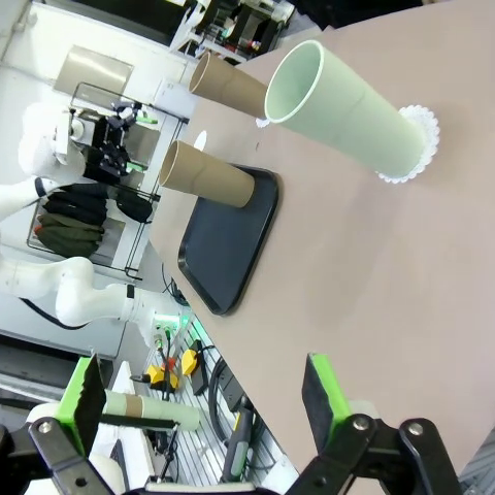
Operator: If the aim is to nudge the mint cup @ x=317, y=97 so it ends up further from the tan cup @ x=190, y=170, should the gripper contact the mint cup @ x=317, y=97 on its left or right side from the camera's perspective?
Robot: left
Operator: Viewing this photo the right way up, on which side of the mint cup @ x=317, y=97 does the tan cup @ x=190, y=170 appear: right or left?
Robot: left
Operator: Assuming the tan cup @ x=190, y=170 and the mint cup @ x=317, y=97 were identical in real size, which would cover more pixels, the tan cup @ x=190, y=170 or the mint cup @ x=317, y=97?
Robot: the mint cup
